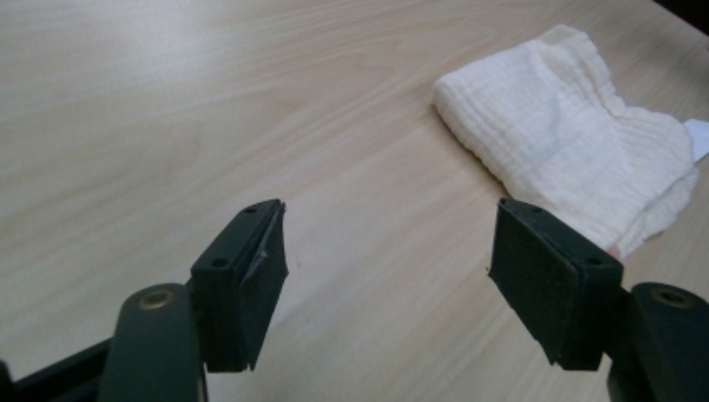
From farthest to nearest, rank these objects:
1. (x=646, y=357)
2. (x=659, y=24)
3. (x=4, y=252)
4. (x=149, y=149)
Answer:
(x=659, y=24)
(x=149, y=149)
(x=4, y=252)
(x=646, y=357)

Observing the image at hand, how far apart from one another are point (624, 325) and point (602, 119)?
247mm

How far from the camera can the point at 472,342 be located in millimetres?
163

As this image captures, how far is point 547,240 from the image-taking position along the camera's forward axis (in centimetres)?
7.7

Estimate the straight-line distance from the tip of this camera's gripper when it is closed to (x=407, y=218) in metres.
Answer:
0.078

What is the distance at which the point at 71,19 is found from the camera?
0.206 m

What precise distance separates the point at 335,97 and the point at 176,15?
0.375 ft

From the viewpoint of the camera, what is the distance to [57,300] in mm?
133

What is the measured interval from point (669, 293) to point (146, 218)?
0.173 meters

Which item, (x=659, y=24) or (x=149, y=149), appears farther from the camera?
(x=659, y=24)

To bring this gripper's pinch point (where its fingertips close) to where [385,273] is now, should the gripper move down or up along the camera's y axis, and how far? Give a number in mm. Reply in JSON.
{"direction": "down", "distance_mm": 27}

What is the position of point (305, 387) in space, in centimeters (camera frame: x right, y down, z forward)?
(-1.9, 7.1, 13.8)

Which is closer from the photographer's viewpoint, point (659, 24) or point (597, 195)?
point (597, 195)

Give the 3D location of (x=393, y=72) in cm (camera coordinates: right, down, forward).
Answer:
(2.7, -8.9, 25.0)

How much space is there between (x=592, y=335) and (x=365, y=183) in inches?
5.42

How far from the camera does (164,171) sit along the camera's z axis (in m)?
0.170

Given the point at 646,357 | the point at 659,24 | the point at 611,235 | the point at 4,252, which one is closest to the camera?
the point at 646,357

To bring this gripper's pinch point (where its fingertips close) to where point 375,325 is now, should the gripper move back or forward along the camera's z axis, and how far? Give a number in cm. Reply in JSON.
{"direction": "forward", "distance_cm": 4.3}

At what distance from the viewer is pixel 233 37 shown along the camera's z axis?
23.0cm

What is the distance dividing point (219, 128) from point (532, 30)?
29.9cm

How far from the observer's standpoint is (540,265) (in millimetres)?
78

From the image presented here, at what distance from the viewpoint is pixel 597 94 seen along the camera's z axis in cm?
26.4

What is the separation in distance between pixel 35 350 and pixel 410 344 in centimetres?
13.8

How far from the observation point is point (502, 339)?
16.8cm

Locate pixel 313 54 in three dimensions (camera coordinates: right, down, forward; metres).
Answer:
(-0.027, -0.097, 0.240)

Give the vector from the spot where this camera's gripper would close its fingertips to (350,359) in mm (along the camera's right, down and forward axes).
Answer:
(-11, 57, 34)

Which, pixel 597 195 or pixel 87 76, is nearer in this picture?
pixel 87 76
